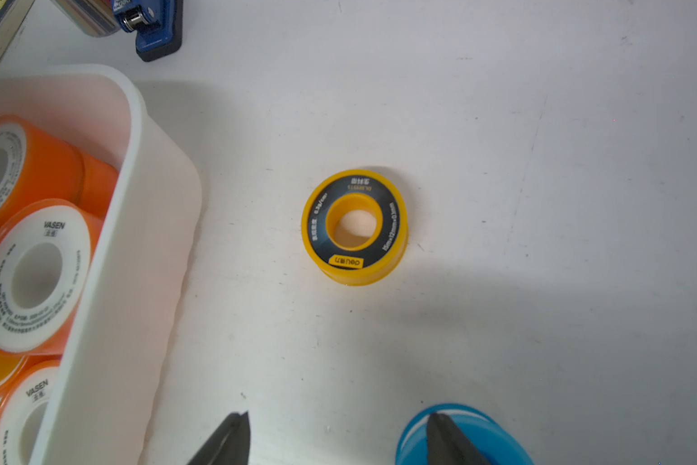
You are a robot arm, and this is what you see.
Per the end effector's camera, does it need to go up or down to point at the blue stapler?
(A) up
(B) down
Answer:
A
the blue spool at (x=496, y=444) relative to the jaws, all three axes please
(A) 62 millimeters to the right / 24 millimeters up / 12 millimeters forward
(B) 62 millimeters to the right / 24 millimeters down / 12 millimeters forward
(C) 62 millimeters to the left / 24 millimeters down / 12 millimeters forward
(D) 62 millimeters to the left / 24 millimeters up / 12 millimeters forward
Answer:
B
On which side, left or right, of the fingers is the blue stapler?
(A) right
(B) left
Answer:
B
Check whether the end effector's approach axis comes within 50 millimeters of the sealing tape spool at (x=354, y=263).
(A) No
(B) Yes
Answer:
B
